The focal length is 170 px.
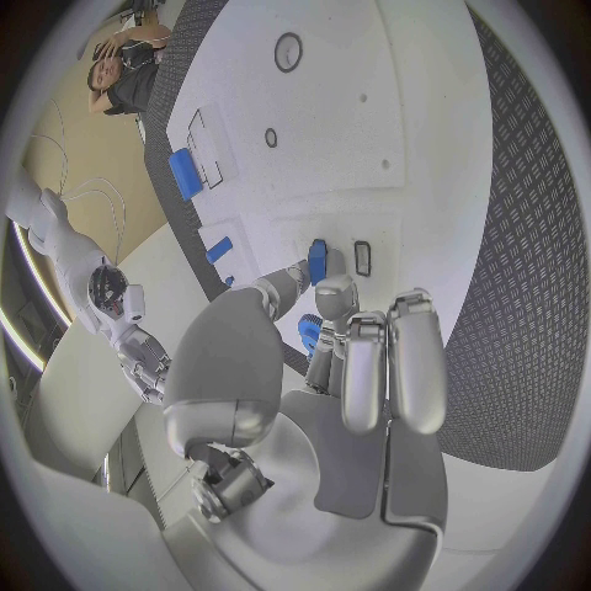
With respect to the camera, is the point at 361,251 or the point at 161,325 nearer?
the point at 361,251

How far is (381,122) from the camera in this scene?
61 mm

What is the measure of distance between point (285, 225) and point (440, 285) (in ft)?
0.43

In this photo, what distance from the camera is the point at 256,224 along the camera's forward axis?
17.6 cm

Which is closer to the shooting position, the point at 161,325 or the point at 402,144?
the point at 402,144

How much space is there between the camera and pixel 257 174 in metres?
0.13

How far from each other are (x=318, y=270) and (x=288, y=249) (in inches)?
2.00

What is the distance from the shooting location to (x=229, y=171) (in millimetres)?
143

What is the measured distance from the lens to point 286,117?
87 mm

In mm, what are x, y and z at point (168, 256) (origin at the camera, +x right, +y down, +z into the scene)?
(-1067, -270, 1109)

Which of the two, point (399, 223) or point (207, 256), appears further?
point (207, 256)

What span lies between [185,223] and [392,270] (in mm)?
445

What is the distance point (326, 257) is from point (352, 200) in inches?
1.55

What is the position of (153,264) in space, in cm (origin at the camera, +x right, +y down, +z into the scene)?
(-114.7, -21.4, 101.6)

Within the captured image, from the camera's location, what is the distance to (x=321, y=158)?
0.298 ft

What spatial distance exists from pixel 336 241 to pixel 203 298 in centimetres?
160.6

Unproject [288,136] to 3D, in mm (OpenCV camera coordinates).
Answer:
(-7, -89, 94)

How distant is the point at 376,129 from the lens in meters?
0.06

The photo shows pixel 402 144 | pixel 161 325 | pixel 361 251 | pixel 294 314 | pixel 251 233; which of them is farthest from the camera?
pixel 161 325

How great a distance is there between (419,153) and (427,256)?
50 mm

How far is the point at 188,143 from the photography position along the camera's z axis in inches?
6.06

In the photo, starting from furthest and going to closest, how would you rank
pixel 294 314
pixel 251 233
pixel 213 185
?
1. pixel 294 314
2. pixel 251 233
3. pixel 213 185

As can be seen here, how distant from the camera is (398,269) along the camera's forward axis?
0.10 metres
